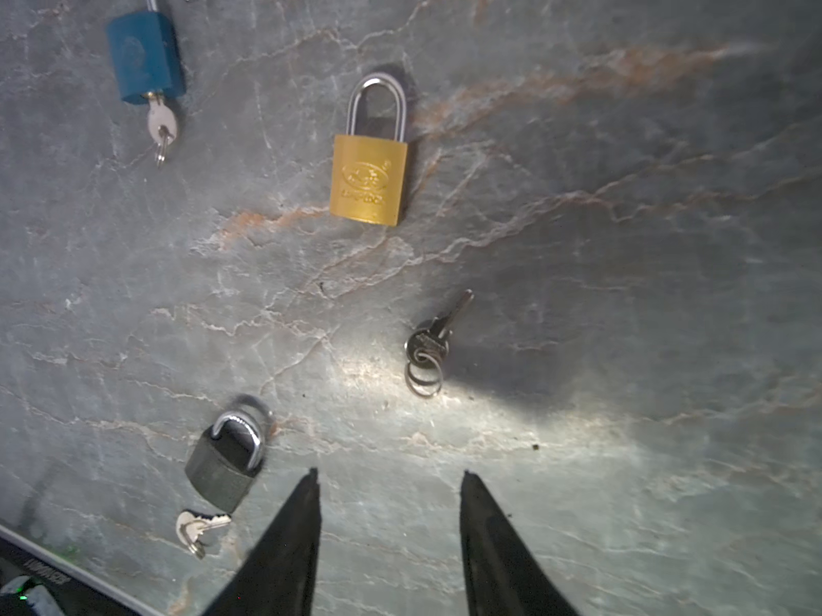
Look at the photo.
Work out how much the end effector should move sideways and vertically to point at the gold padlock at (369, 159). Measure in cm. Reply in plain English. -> It needs 0 centimetres left and 7 centimetres up.
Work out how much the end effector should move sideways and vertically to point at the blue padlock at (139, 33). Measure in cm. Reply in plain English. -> It needs 9 centimetres left and 11 centimetres up.
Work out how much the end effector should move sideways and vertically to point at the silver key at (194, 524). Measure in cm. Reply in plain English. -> It needs 11 centimetres left and 11 centimetres down.
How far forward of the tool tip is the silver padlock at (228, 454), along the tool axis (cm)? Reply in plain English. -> Something like 5 centimetres.
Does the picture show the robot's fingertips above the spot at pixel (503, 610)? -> Yes.
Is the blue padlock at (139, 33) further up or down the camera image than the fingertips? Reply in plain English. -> In the camera image, the blue padlock at (139, 33) appears further up.
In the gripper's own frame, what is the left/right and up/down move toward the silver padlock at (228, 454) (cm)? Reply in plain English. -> You'd move 7 centimetres left and 5 centimetres down.
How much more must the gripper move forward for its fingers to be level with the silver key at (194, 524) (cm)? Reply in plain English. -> It's 6 centimetres.
